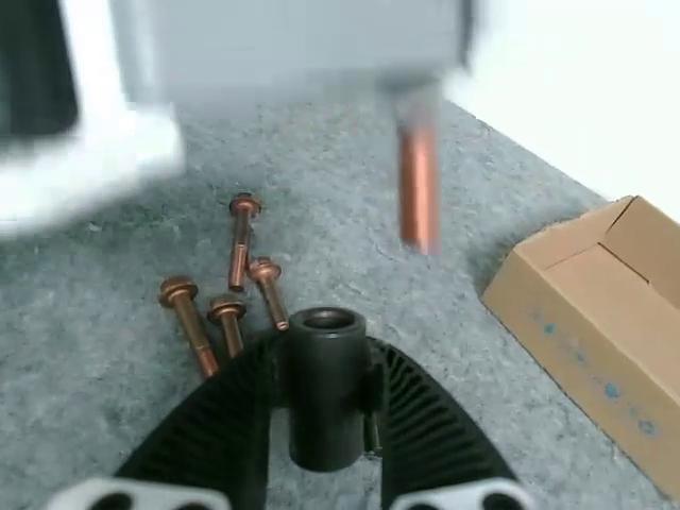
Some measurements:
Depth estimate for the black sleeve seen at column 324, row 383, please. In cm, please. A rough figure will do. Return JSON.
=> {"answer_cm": 11}
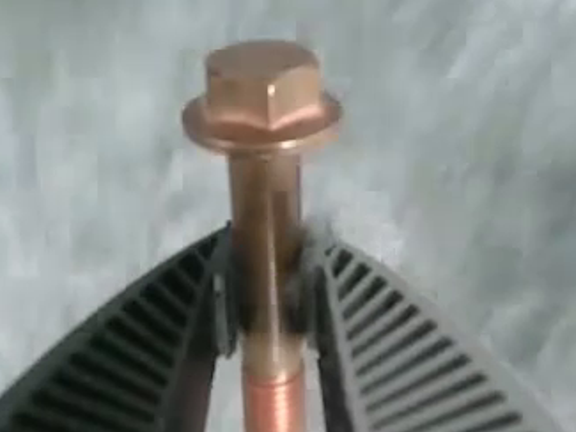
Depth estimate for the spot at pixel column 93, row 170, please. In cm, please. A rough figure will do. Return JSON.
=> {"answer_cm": 21}
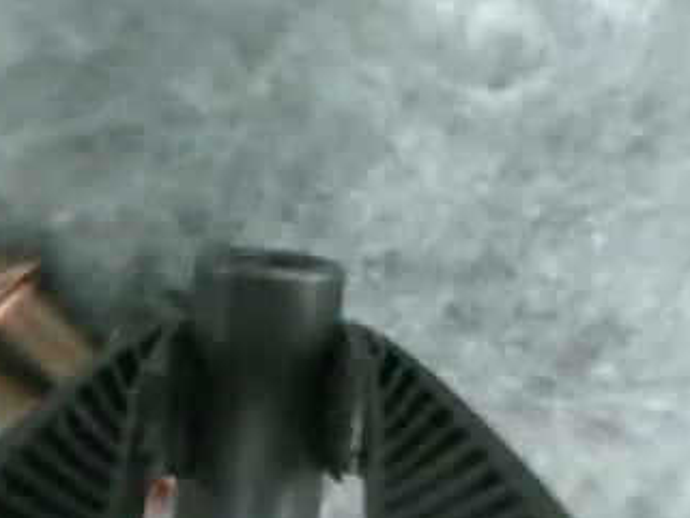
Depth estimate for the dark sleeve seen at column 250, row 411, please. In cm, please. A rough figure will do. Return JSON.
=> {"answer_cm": 12}
